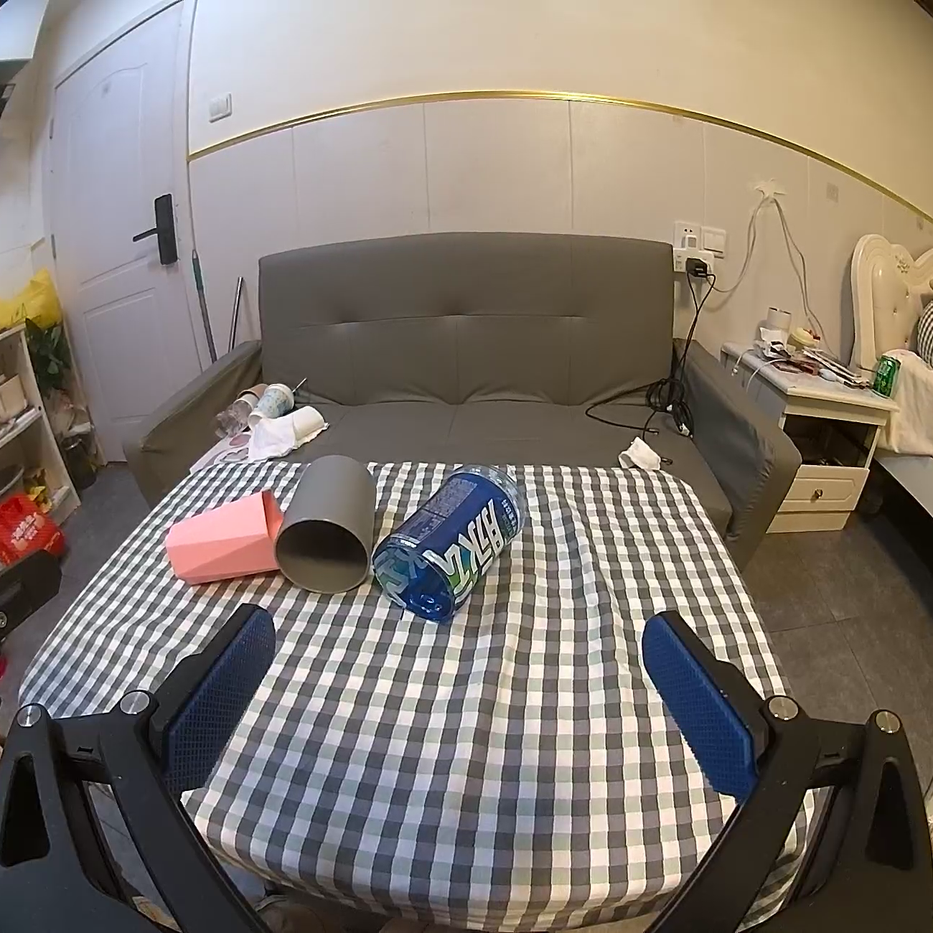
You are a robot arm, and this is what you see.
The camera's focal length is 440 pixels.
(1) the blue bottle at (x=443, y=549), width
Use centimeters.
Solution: About 6.1 centimeters.
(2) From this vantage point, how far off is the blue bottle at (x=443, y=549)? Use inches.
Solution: About 10.5 inches.
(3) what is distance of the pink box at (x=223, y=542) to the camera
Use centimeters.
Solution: About 29.9 centimeters.
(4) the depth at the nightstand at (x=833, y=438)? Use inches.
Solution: About 38.4 inches.
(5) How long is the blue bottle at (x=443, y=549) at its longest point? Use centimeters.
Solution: About 12.2 centimeters.
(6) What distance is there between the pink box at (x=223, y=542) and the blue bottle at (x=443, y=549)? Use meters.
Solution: About 0.172 meters.
